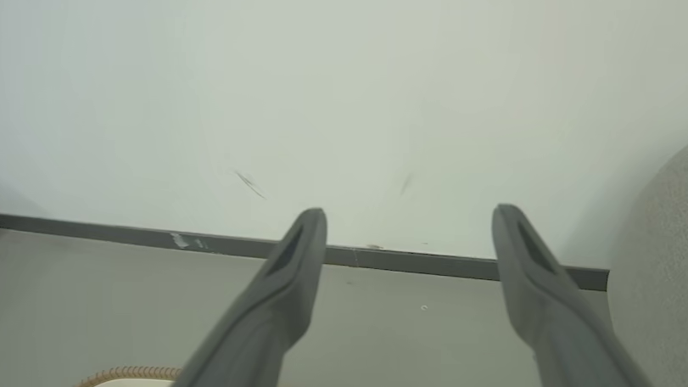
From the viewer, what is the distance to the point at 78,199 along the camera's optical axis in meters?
0.819

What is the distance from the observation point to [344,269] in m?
0.706

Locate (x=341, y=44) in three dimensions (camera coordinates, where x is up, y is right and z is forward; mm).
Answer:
(161, -2, 457)

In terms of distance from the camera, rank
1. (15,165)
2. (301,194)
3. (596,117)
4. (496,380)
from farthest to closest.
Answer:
1. (15,165)
2. (301,194)
3. (496,380)
4. (596,117)

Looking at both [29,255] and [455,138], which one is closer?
[455,138]

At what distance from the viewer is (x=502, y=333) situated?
22.00 inches

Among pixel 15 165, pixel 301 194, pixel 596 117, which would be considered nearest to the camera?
pixel 596 117

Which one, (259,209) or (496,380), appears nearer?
(496,380)

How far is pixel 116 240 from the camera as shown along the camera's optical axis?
860mm

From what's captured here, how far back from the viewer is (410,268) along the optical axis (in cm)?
66.3

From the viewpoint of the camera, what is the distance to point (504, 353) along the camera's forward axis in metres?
0.536

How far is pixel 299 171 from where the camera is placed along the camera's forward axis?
60.1cm

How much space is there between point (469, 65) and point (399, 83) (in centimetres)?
7.9

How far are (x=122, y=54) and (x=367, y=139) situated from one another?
33.5 centimetres

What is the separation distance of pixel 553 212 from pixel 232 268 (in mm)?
534

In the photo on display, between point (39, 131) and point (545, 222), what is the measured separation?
799 millimetres

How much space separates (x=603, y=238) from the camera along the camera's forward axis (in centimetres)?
51.3

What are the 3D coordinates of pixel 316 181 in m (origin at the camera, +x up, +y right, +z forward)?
(0.017, -0.037, 0.605)

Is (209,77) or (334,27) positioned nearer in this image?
(334,27)

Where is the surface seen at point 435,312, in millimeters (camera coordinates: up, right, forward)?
(-178, 137, 606)

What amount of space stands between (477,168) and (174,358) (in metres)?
0.509

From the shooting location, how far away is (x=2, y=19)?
1.921 feet

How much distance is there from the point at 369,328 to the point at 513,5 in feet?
1.493
